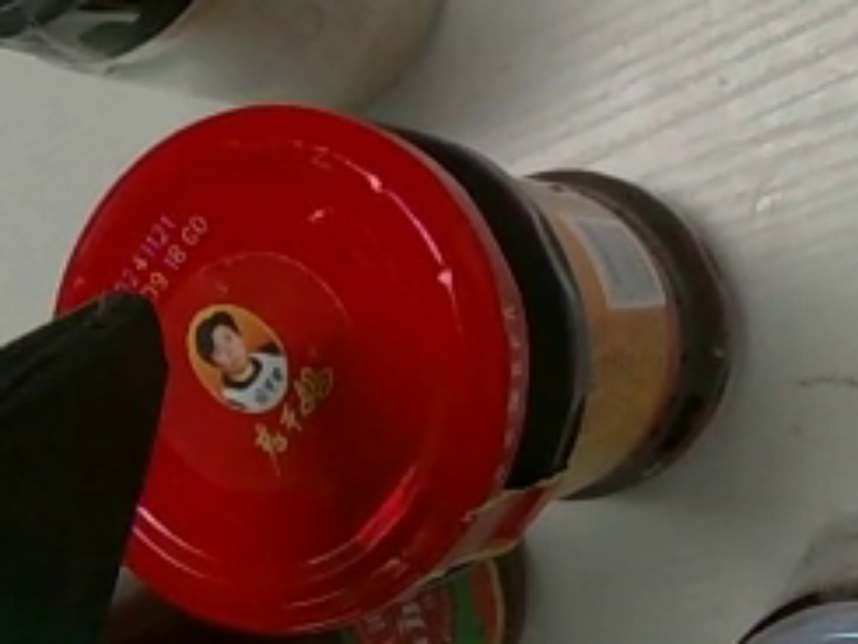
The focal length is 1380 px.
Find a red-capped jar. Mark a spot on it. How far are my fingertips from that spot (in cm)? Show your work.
Where the fingertips would meet: at (524, 331), depth ≈ 14.9 cm
Red-capped jar: at (429, 348), depth ≈ 16.2 cm
Forward = object depth - fingertip depth = 16.2 - 14.9 = 1.3 cm
Right of the fingertips ≈ -1.2 cm
Down from the fingertips ≈ 0.3 cm
Total distance = √(forward² + right² + down²) = √(1.3² + (-1.2)² + 0.3²) = 1.8 cm
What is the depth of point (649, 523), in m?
0.289
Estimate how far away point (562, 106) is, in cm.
30.2
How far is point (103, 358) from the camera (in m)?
0.130
